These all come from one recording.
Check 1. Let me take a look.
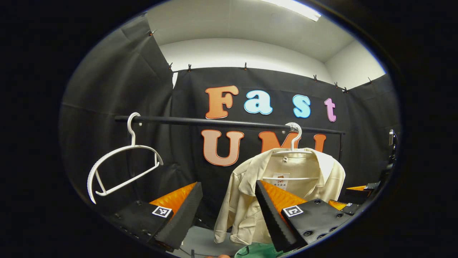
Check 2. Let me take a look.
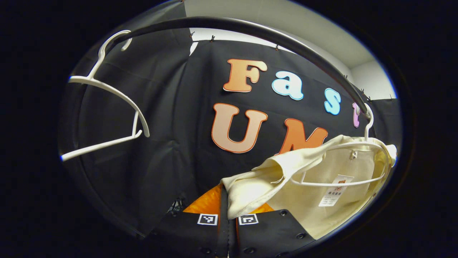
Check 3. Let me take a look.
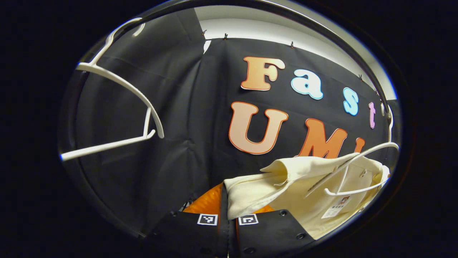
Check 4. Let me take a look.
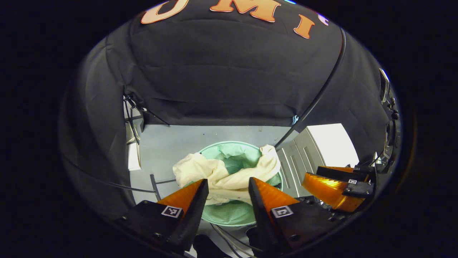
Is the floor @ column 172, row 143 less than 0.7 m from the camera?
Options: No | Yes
No
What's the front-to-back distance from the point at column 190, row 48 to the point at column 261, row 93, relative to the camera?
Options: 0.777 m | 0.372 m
0.372 m
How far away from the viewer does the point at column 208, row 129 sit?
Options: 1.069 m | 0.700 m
1.069 m
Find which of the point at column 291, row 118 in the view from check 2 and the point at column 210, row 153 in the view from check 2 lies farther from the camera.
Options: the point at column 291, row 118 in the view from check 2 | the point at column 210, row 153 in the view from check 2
the point at column 210, row 153 in the view from check 2
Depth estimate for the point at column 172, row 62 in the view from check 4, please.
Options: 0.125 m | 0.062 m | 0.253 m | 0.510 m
0.510 m
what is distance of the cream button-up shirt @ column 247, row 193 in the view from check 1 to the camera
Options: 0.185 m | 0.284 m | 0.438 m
0.284 m
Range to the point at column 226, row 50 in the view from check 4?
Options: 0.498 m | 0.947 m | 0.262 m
0.498 m
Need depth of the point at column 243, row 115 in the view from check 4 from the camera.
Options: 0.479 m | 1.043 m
1.043 m
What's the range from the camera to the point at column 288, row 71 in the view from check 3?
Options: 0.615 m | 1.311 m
0.615 m
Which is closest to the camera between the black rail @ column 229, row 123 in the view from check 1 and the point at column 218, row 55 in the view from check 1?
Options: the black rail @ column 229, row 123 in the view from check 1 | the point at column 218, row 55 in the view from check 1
the black rail @ column 229, row 123 in the view from check 1
